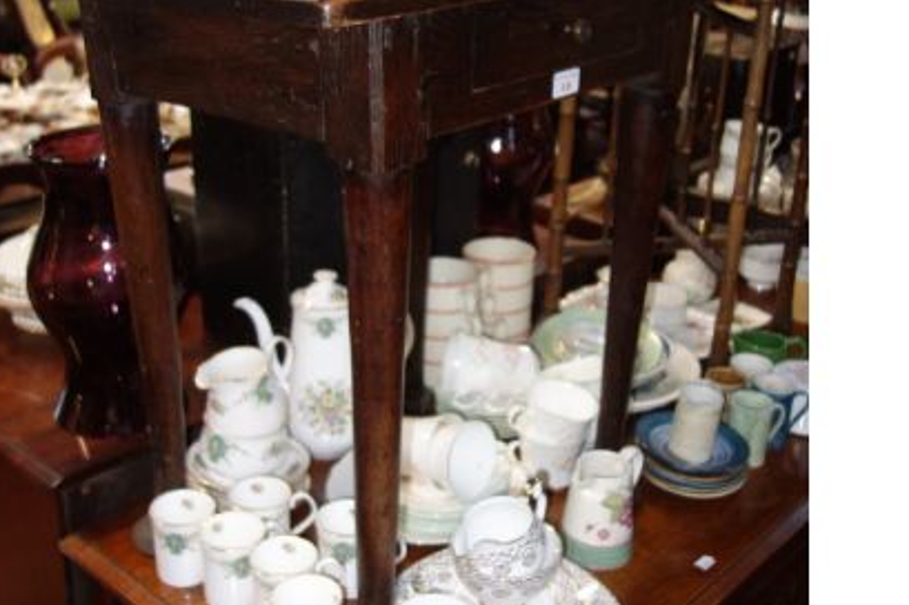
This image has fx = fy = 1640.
Q1. Measure the width of the red glass vase at (85, 288) from the image. (Unit: feet)
A1. about 0.5 feet

Q2. Next: overall length of the white teapot with green leaf pattern at (316, 363). (Unit: feet)
A2. about 0.6 feet

Q3. I'd like the real length of the red glass vase at (85, 288), please. (Unit: feet)
A3. about 1.0 feet

